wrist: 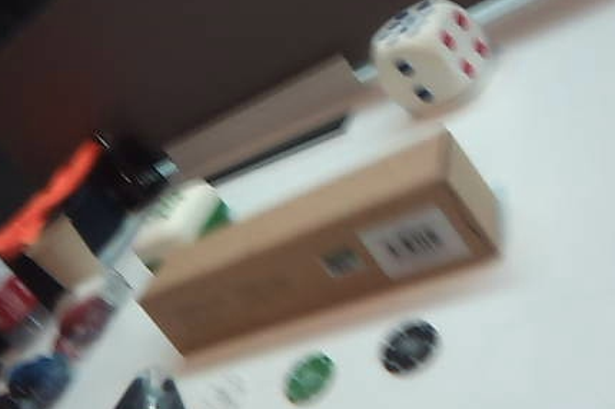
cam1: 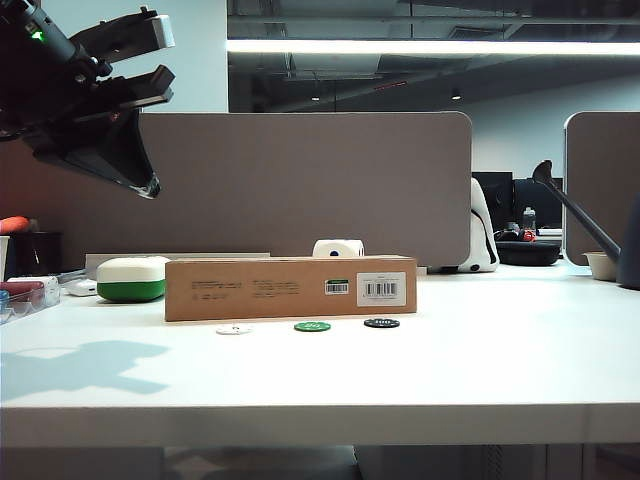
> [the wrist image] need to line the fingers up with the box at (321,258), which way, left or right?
right
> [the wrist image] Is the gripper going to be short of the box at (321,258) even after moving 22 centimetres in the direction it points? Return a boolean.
true
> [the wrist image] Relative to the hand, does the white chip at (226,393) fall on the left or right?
right
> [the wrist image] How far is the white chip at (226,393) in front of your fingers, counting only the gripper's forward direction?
24.9 centimetres
